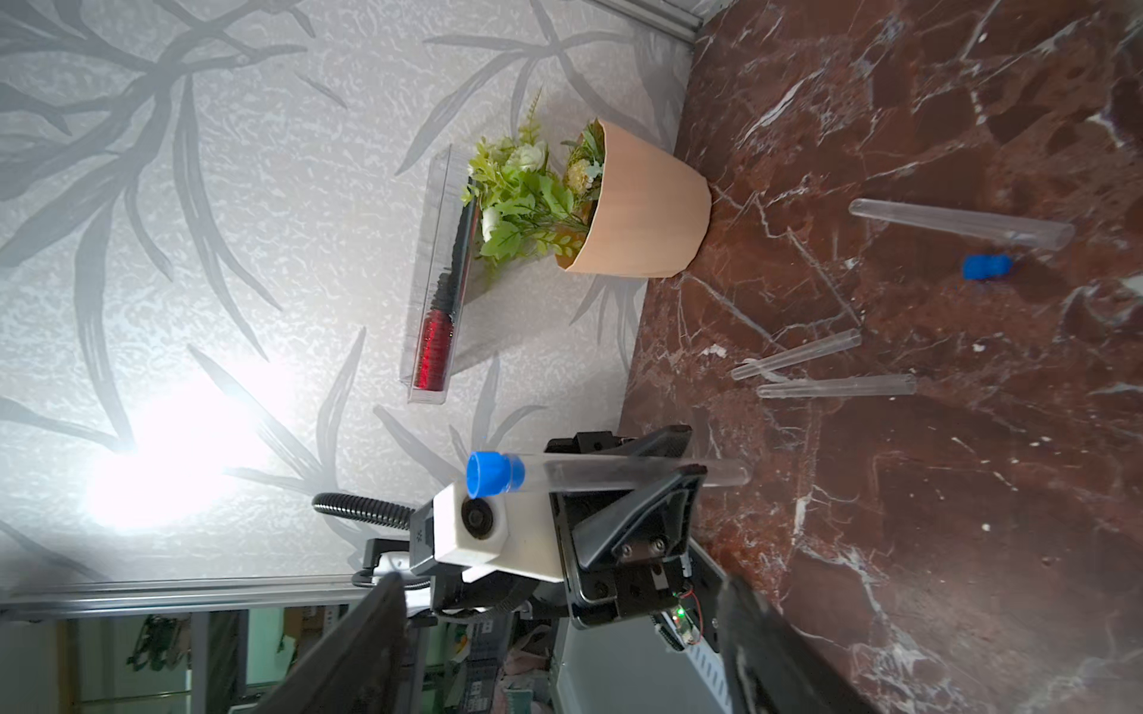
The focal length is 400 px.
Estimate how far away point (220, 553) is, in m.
0.673
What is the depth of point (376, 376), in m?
0.692
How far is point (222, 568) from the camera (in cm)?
67.8
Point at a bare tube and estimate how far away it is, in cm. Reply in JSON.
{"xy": [843, 340], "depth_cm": 36.6}
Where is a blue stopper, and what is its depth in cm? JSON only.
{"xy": [982, 266], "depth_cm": 27.6}
